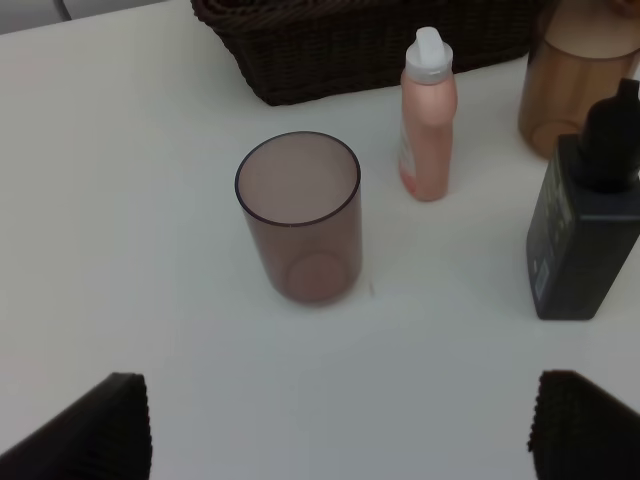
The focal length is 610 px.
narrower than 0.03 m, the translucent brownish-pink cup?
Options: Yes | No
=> No
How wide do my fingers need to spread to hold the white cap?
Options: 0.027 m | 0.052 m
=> 0.027 m
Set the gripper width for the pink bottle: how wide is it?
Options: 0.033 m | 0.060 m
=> 0.033 m
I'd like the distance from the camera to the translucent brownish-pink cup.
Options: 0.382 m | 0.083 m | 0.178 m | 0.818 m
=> 0.382 m
